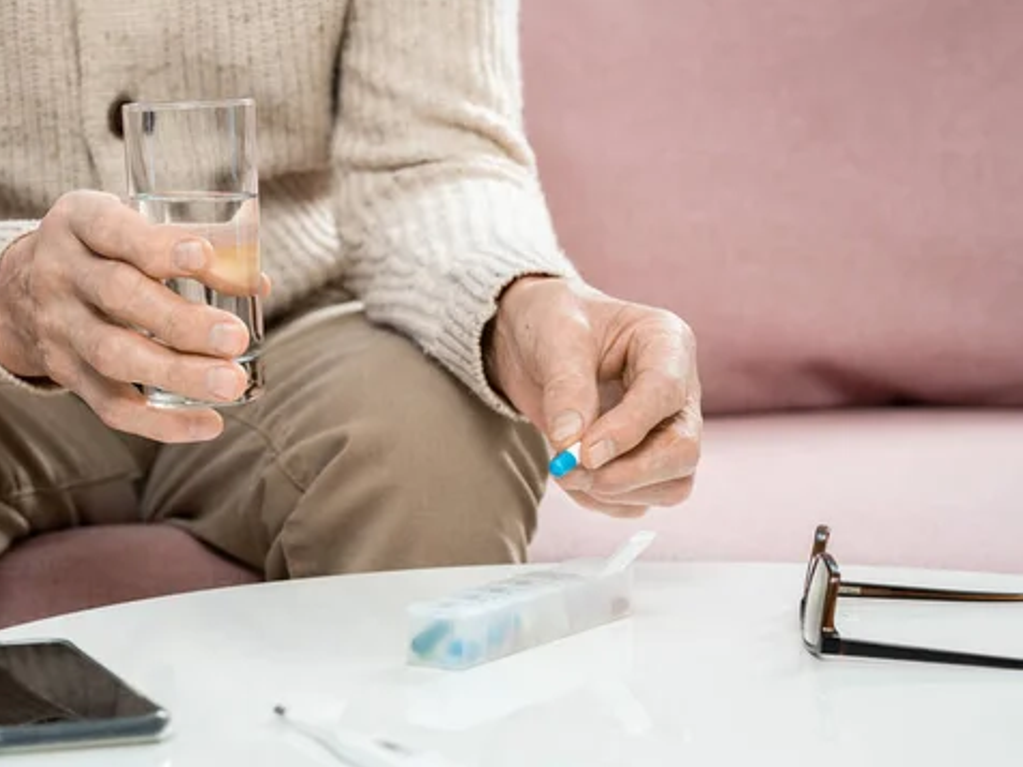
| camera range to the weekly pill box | 3.9 feet. |
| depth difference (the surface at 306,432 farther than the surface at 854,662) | 1.1 feet. |
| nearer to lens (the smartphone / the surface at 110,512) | The smartphone. |
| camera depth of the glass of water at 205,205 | 4.2 feet. |
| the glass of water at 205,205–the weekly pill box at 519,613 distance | 0.8 feet. |
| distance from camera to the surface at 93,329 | 4.4 feet. |
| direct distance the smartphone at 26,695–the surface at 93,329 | 0.9 feet. |
